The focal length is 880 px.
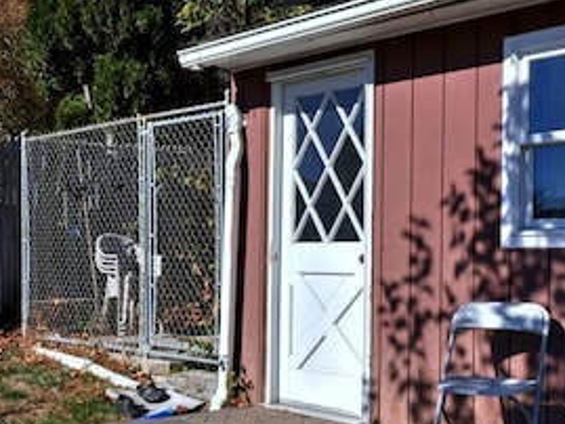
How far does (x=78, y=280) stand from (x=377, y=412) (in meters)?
4.08

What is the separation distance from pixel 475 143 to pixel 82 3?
21.0 feet

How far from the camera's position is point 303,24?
16.8 feet

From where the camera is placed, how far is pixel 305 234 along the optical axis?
5.73 metres

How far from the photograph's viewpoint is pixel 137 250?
747 cm

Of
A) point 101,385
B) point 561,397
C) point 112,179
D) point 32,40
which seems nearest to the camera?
point 561,397

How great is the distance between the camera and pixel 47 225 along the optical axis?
8.63 meters

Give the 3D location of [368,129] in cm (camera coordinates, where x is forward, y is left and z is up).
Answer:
(521, -51, 49)

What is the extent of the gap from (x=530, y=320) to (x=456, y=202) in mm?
812

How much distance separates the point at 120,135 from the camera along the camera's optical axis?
27.1 feet

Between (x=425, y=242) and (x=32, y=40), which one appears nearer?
(x=425, y=242)

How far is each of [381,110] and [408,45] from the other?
0.40 metres

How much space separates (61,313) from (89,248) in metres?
0.67

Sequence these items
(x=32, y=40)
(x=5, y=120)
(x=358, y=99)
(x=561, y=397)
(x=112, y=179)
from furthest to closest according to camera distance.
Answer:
1. (x=5, y=120)
2. (x=32, y=40)
3. (x=112, y=179)
4. (x=358, y=99)
5. (x=561, y=397)

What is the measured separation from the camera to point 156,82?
9658 millimetres

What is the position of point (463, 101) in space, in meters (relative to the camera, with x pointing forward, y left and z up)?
(4.70, -0.97, 0.59)

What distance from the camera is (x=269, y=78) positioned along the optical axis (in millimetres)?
5890

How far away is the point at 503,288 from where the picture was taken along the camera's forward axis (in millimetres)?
4431

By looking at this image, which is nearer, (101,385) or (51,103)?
(101,385)

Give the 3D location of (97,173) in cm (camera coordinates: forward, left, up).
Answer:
(821, 170, 35)

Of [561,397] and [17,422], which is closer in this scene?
[561,397]

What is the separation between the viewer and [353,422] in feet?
17.2

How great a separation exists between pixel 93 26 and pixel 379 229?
5.81m
